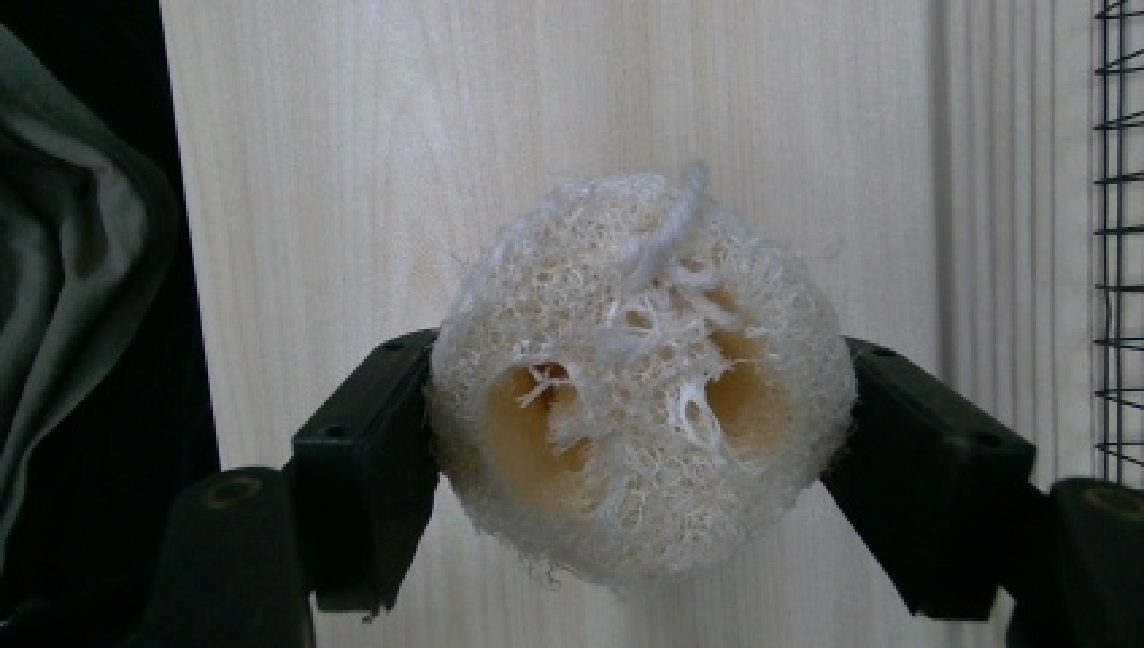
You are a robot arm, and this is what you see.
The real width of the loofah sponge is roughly 0.049 metres.
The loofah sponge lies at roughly 0.069 metres from the camera.
